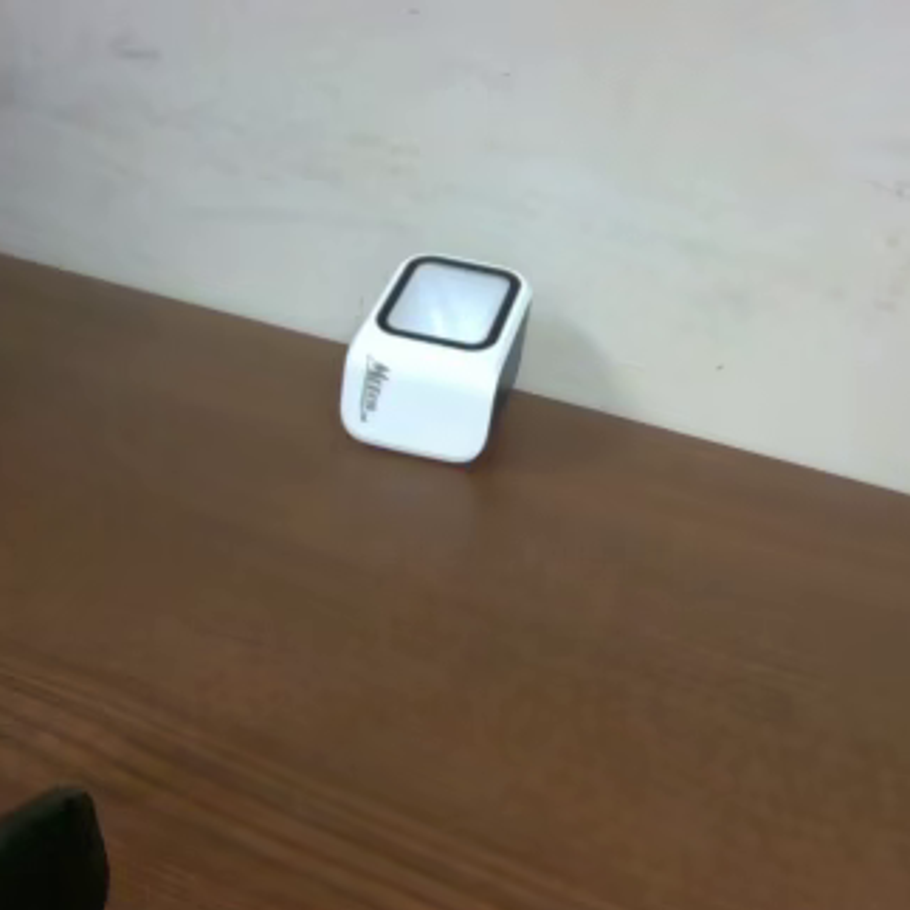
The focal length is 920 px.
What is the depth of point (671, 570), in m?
0.48
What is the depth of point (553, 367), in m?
0.65
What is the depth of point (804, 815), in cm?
34.3
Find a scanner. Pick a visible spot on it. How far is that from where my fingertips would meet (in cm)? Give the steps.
Where the fingertips would meet: at (544, 839), depth ≈ 9.5 cm
Scanner: at (435, 356), depth ≈ 52.6 cm
Forward = object depth − fingertip depth = 52.6 − 9.5 = 43.1 cm
Right of the fingertips ≈ -6.4 cm
Down from the fingertips ≈ -11.9 cm
Distance = √(forward² + right² + down²) = √(43.1² + (-6.4)² + (-11.9)²) = 45.2 cm
